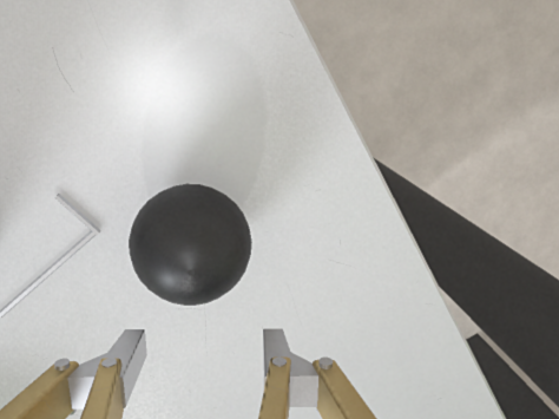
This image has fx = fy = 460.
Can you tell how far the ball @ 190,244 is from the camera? 18.5 centimeters
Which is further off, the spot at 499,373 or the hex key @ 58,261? the spot at 499,373
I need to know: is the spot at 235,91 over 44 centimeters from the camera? nope
